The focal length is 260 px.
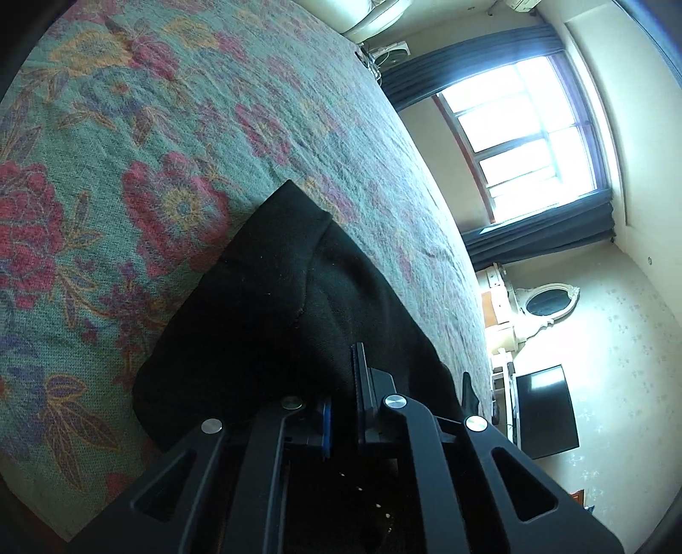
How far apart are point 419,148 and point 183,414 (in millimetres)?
3187

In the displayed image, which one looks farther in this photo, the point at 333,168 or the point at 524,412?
the point at 524,412

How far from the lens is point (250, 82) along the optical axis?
0.612 ft

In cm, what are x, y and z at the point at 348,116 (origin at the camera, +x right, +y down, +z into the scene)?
(1.0, -31.4, 40.4)

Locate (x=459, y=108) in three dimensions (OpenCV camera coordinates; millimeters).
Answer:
(1353, -2095, 2282)

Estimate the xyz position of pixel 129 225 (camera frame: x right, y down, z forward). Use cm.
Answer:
(-9.5, -2.8, 8.5)

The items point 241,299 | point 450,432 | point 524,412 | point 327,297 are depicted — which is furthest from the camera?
point 524,412

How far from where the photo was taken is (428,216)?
719 millimetres

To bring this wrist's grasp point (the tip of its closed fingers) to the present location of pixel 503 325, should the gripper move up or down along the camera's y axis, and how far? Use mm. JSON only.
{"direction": "down", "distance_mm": 340}

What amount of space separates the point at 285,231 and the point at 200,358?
0.091m

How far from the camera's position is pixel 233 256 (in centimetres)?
12.1

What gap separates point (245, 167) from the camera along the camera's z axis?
0.160 meters

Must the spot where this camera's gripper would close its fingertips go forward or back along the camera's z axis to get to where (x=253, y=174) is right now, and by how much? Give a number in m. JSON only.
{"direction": "forward", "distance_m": 0.035}

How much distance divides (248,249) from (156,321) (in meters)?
0.061

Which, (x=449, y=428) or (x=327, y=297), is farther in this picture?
(x=327, y=297)

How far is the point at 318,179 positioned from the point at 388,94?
275.1cm

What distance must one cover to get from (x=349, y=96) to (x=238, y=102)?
42.2 cm

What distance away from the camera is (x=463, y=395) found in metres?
0.509

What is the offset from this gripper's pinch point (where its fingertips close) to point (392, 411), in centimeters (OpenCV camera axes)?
(1.5, 0.2, -6.0)

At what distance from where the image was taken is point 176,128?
0.112m

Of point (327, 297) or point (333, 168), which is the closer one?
point (327, 297)

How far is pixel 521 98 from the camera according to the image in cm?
193.2

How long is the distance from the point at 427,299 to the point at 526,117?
3.372 meters

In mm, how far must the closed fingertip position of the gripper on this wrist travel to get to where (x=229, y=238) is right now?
90

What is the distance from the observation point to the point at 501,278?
2.713m

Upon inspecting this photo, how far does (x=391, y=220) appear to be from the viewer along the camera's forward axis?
1.318 ft

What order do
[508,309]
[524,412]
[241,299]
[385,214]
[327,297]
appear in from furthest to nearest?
[508,309] > [524,412] > [385,214] > [327,297] > [241,299]
